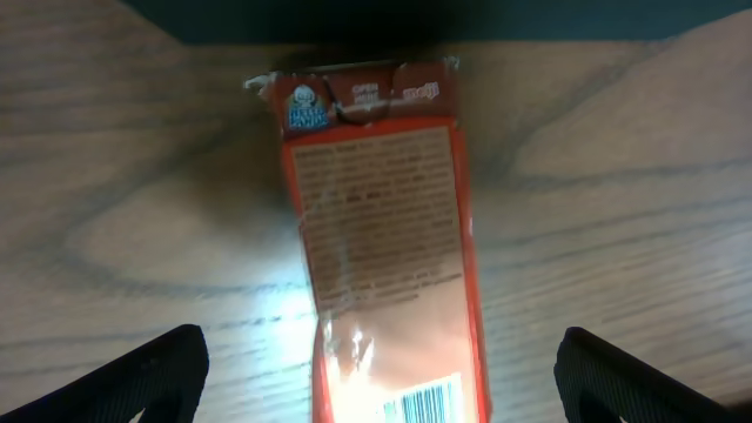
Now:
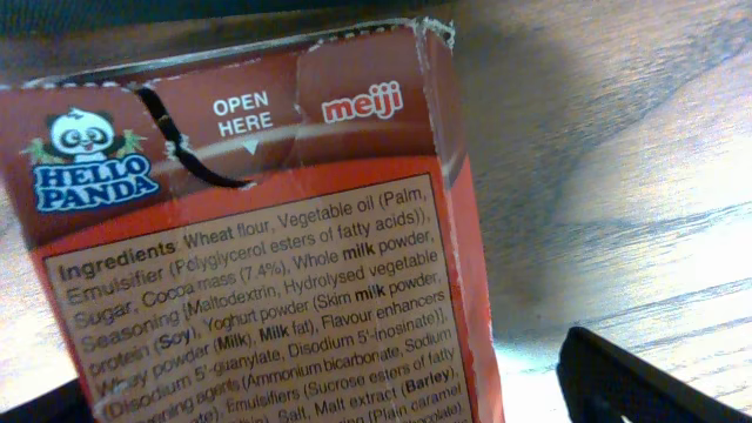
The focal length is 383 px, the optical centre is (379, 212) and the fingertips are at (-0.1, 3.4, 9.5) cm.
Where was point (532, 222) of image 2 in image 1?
[498, 173]
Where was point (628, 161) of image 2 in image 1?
[552, 141]
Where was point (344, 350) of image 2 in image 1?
[405, 204]
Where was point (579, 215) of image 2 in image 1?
[524, 171]
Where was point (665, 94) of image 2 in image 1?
[573, 104]
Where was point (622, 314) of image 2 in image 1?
[548, 235]
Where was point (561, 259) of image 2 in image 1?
[514, 197]
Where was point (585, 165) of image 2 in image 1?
[527, 142]
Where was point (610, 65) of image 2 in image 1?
[542, 85]
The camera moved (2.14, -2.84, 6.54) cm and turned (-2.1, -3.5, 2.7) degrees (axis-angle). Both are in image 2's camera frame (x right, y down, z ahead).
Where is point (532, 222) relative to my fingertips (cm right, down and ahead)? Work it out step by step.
Match in image 1: (498, 173)
Lens distortion: small
Corrected for the turn = (498, 173) rotated by (2.1, 3.5, -2.7) degrees = (522, 151)
Shift in y = 151 - 222 = -71 px
Pixels from centre = 151 - 212 = -61 px
Depth = (focal length * move down - pixels from centre * move ahead) / shift = (383 * (-2.84) - (-61) * 6.54) / (-71) = (-1087.72 - (-398.94)) / (-71) = -688.78 / (-71) = 9.7 cm
Right of the camera = (x - centre x) * depth / focal length = (532 - 379) * 9.7 / 383 = 3.9 cm
Down from the camera = (y - centre y) * depth / focal length = (222 - 212) * 9.7 / 383 = 0.3 cm
Offset = (right, down, depth) - fingertips = (3.9, 0.3, 9.7) - (-0.1, 3.4, 9.5) = (4.0, -3.1, 0.2) cm
Would closing now pinch that exact spot? no
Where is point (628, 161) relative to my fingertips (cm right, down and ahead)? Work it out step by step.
Match in image 1: (552, 141)
Lens distortion: small
Corrected for the turn = (552, 141) rotated by (2.1, 3.5, -2.7) degrees = (578, 115)
Shift in x = 578 - 628 = -50 px
Pixels from centre = 578 - 379 = 199 px
Depth = (focal length * move right - pixels from centre * move ahead) / shift = (383 * 2.14 - 199 * 6.54) / (-50) = (819.62 - 1301.46) / (-50) = -481.84 / (-50) = 9.6 cm
Right of the camera = (x - centre x) * depth / focal length = (628 - 379) * 9.6 / 383 = 6.2 cm
Down from the camera = (y - centre y) * depth / focal length = (161 - 212) * 9.6 / 383 = -1.3 cm
Offset = (right, down, depth) - fingertips = (6.2, -1.3, 9.6) - (-0.1, 3.4, 9.5) = (6.3, -4.7, 0.1) cm
Would closing now pinch that exact spot? no
